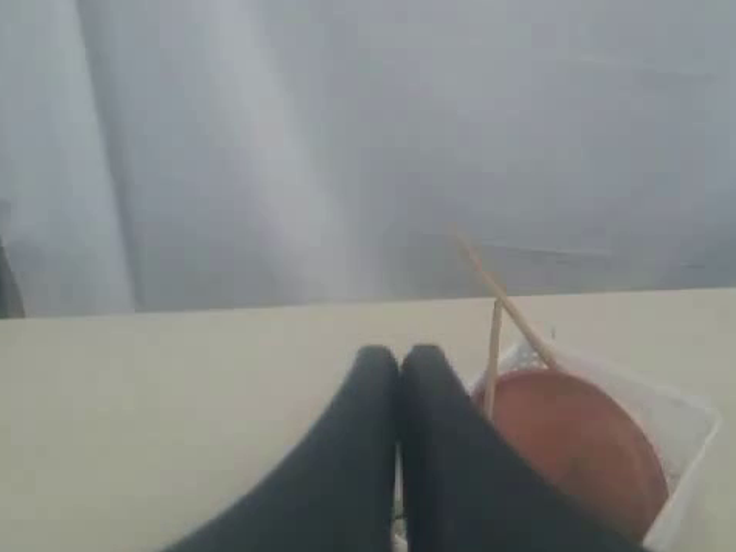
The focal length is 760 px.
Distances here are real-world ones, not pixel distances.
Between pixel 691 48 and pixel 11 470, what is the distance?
2.871 ft

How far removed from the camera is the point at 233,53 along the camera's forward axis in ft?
2.852

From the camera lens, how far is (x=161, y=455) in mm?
605

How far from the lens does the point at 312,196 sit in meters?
1.005

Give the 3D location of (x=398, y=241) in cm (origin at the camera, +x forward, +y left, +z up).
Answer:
(106.9, -4.4, 4.9)

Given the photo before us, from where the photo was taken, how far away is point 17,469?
0.595 m

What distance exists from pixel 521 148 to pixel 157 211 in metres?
0.480

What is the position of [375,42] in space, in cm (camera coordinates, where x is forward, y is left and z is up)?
(92.1, -0.9, 28.7)

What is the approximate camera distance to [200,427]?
631mm

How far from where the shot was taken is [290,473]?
3.16 inches

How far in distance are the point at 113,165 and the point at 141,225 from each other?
0.085 m

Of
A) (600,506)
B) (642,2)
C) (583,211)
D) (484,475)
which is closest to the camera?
(484,475)

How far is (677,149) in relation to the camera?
3.344 feet

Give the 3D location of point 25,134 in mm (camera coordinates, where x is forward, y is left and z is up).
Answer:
(896, 393, 165)

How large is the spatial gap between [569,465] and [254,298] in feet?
2.004

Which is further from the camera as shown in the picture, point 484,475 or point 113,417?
point 113,417

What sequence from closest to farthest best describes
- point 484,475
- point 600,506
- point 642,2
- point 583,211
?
point 484,475
point 600,506
point 642,2
point 583,211

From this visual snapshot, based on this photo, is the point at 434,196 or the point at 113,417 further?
the point at 434,196

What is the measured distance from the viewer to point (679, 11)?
0.920 metres

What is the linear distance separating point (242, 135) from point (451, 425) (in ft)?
2.834

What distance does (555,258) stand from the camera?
1105mm

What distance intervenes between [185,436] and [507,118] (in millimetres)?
592
